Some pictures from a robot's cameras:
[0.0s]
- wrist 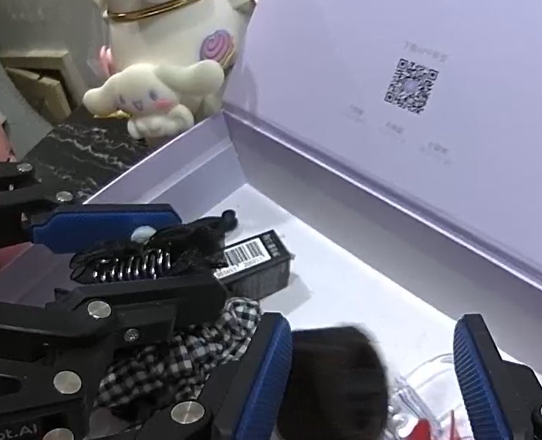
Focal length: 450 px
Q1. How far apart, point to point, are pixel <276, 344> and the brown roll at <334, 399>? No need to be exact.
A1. Approximately 3 cm.

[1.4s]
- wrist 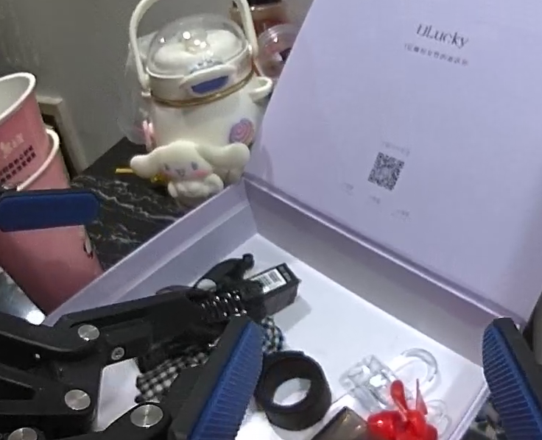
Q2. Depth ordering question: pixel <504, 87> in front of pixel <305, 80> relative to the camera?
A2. Yes.

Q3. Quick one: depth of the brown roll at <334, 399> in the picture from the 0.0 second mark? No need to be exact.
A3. Approximately 13 cm.

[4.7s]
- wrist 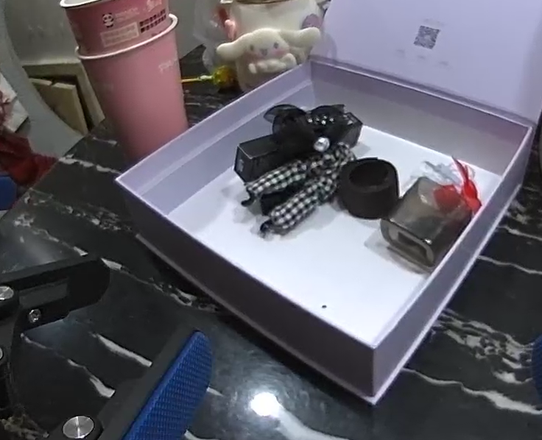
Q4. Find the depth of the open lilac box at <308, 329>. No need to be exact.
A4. Approximately 22 cm.

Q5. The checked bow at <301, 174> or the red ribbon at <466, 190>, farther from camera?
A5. The checked bow.

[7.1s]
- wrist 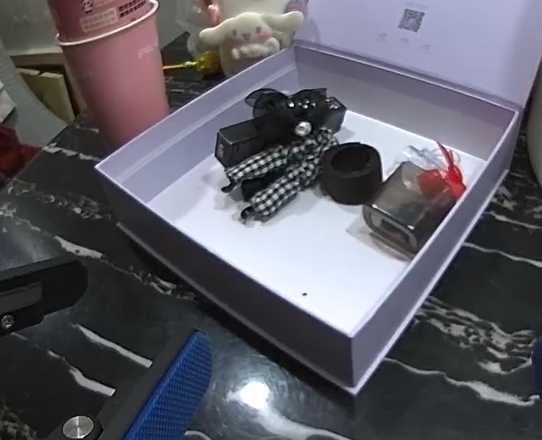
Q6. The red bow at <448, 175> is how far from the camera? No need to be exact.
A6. Approximately 28 cm.

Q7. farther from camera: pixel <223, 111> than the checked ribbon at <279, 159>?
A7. Yes.

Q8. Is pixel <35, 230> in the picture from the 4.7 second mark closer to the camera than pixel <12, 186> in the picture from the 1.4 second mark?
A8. No.

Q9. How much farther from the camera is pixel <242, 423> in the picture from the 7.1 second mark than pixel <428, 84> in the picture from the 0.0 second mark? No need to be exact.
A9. 7 cm.

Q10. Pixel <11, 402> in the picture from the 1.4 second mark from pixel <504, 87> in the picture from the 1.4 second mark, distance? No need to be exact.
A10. Approximately 26 cm.

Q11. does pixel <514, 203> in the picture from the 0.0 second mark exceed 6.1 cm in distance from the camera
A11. Yes.

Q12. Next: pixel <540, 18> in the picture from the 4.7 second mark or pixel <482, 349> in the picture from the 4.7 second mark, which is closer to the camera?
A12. Pixel <482, 349> in the picture from the 4.7 second mark.

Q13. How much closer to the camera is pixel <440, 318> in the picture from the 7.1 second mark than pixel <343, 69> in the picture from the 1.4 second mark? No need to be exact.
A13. 4 cm.

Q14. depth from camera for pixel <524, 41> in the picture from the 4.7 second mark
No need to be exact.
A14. Approximately 29 cm.

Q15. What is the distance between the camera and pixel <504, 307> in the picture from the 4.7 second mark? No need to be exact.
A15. Approximately 26 cm.

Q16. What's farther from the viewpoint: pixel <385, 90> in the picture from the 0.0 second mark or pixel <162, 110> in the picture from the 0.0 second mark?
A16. Pixel <162, 110> in the picture from the 0.0 second mark.

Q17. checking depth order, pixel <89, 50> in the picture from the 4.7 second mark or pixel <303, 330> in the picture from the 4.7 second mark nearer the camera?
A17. Pixel <303, 330> in the picture from the 4.7 second mark.

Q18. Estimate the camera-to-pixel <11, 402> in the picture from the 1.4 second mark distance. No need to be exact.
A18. Approximately 10 cm.

